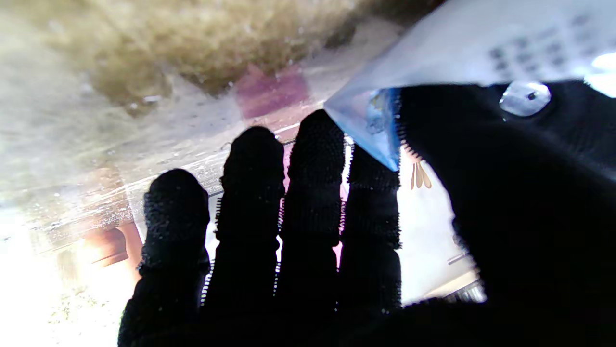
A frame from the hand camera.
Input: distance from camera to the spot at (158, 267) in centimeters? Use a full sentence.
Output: Seen from the camera, the spot at (158, 267) lies at a depth of 9.4 cm.
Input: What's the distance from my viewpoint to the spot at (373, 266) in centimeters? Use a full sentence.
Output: The scene depth at the spot at (373, 266) is 9.4 cm.
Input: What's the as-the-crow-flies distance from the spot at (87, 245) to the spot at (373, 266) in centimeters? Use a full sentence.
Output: A straight line from the spot at (87, 245) to the spot at (373, 266) would be 64.7 cm long.
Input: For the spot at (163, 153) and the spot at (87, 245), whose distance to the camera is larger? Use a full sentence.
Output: In this photo, of the spot at (163, 153) and the spot at (87, 245), the more distant one is the spot at (87, 245).
